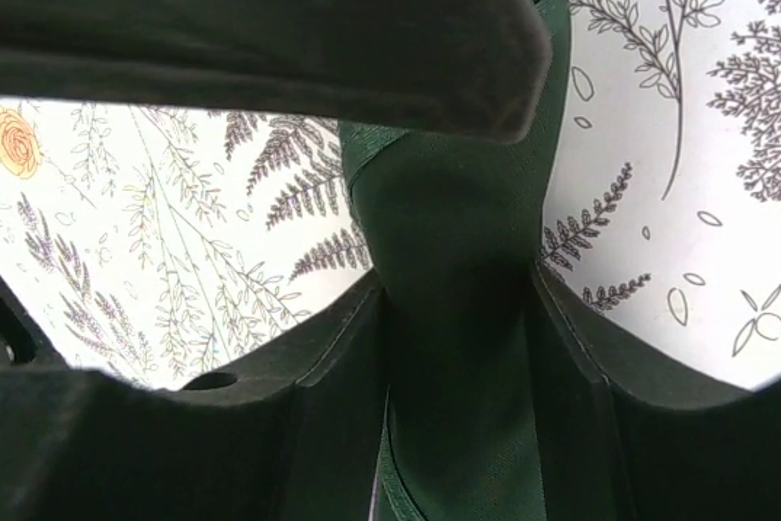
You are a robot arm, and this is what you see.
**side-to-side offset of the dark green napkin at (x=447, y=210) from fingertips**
3 millimetres to the left

